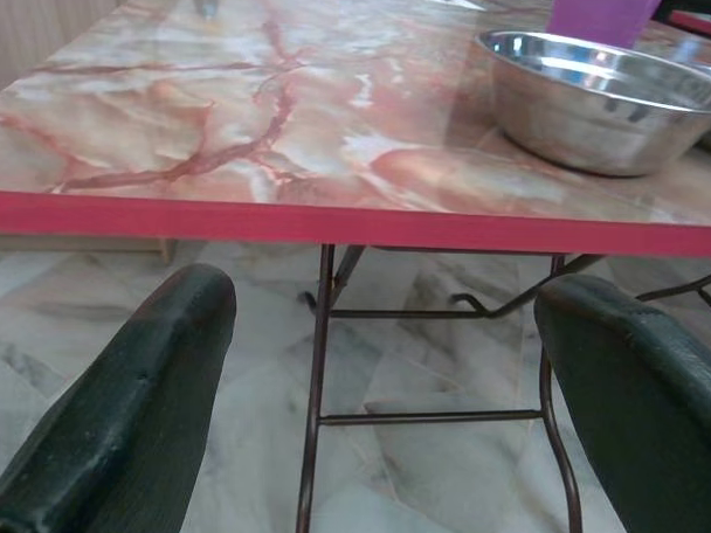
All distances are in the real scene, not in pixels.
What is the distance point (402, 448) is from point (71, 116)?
84.7 centimetres

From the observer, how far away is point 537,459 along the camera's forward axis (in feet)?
3.100

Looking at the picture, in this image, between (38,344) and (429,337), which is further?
(429,337)

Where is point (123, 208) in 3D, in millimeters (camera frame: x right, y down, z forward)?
(-92, -23, 188)

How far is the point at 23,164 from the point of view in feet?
0.640

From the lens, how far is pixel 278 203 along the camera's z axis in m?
0.195

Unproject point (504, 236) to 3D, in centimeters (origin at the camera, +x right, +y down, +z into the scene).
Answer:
(6.9, -1.4, 22.0)

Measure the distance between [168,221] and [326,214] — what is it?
0.064 metres

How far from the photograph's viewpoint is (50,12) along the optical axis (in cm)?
84.9

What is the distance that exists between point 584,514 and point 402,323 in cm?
55.1

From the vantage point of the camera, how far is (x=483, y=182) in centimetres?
23.7

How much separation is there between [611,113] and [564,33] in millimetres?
171

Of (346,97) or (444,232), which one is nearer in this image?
(444,232)

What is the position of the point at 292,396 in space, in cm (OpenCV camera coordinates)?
(-13.0, 26.8, 98.6)

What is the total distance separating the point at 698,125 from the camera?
0.229m

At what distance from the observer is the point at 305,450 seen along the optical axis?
76.4cm

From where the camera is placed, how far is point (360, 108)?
0.977 feet

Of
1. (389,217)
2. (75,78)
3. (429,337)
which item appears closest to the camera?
(389,217)

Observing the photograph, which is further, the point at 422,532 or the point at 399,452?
the point at 399,452

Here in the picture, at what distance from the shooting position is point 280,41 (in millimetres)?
406

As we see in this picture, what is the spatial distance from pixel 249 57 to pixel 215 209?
0.686ft

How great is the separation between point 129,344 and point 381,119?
24.6cm

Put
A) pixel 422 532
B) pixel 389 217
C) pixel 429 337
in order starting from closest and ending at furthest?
pixel 389 217 → pixel 422 532 → pixel 429 337
